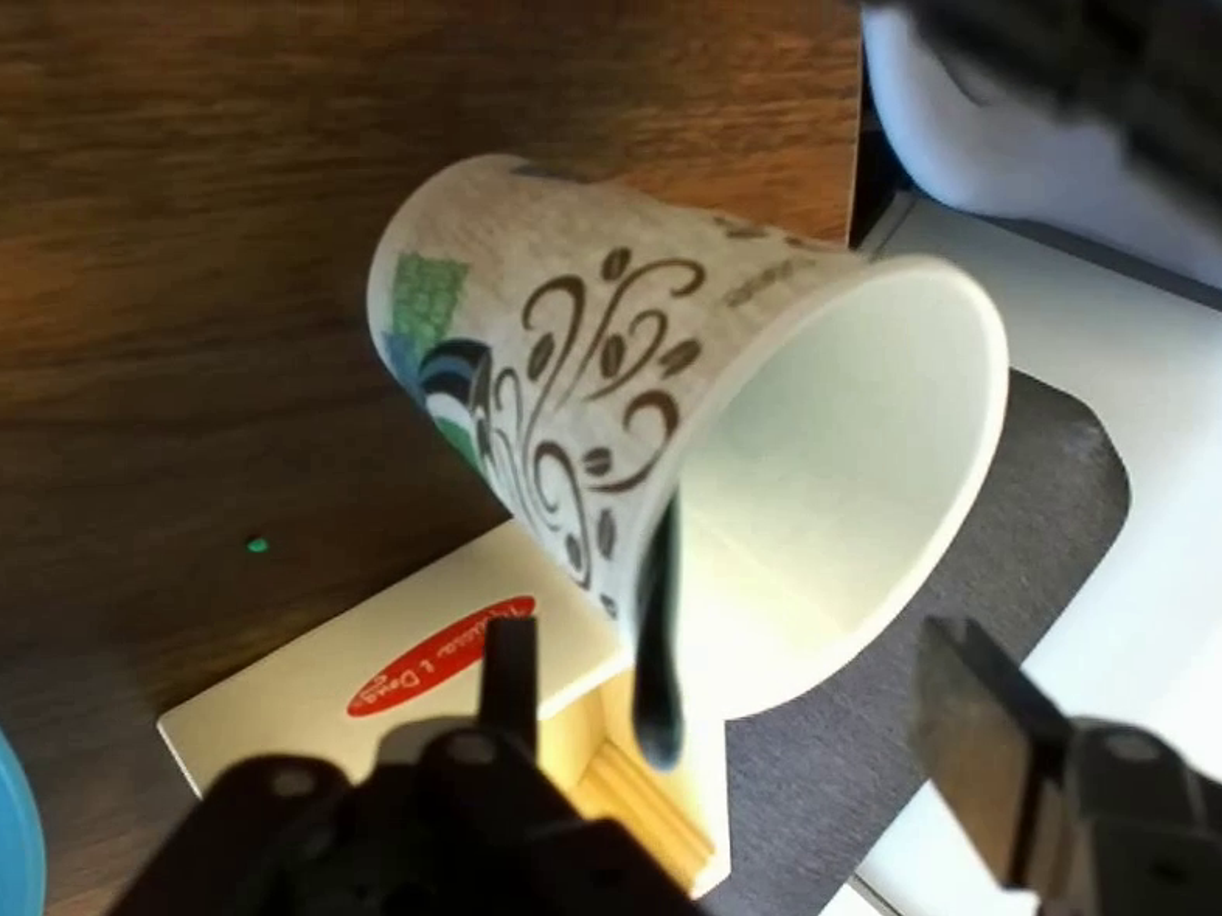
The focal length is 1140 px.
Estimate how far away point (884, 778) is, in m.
1.338
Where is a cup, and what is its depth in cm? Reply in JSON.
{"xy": [643, 346], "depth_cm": 18.1}
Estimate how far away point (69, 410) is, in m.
0.228
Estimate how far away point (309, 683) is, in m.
0.284
